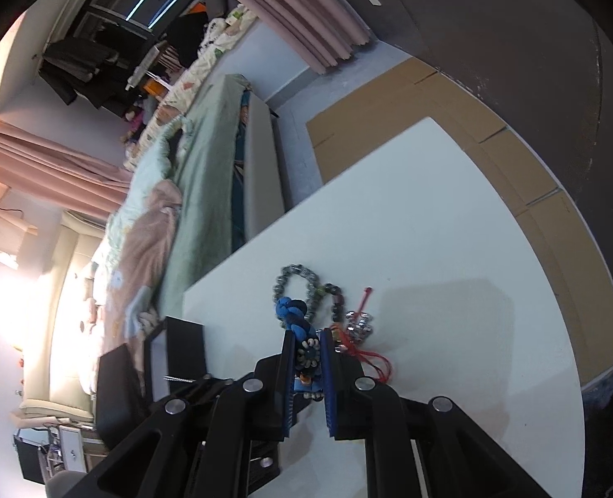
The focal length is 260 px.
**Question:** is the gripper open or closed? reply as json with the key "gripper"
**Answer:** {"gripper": "closed"}

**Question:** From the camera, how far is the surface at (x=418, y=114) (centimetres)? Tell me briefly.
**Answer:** It's 77.5 centimeters away.

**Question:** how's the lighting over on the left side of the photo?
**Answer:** very bright, partly overexposed

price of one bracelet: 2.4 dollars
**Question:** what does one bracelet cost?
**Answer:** one bracelet costs 2.4 dollars.

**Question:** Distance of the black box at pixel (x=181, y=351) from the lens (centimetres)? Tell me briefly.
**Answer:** 27.8 centimeters.

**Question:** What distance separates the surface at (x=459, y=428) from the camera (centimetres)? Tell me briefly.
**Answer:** I'd estimate 4.7 centimeters.

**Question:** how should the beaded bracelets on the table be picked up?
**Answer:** grip them gently so the strings don't snap or get tangled.

